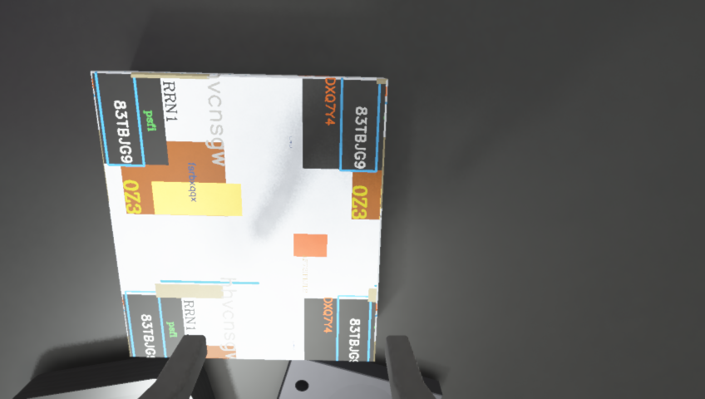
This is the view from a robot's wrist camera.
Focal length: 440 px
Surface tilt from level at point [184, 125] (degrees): 0
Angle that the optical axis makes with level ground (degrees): 73
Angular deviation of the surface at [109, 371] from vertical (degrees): 0
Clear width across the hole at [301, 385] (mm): 8
